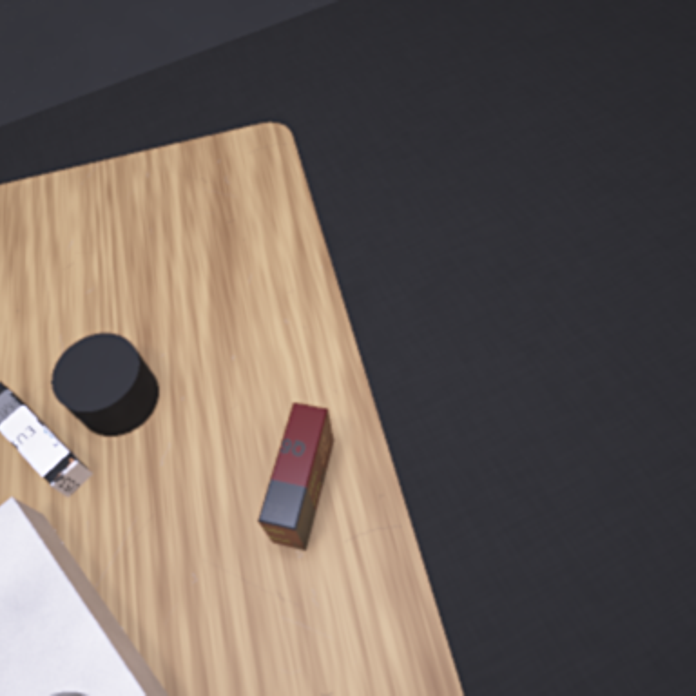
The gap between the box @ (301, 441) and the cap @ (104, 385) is 8.0 cm.
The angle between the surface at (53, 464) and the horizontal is 1°.
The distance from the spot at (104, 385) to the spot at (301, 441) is 10.4 cm.
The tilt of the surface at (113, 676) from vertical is 90°.
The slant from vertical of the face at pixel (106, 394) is 89°.
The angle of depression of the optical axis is 60°.
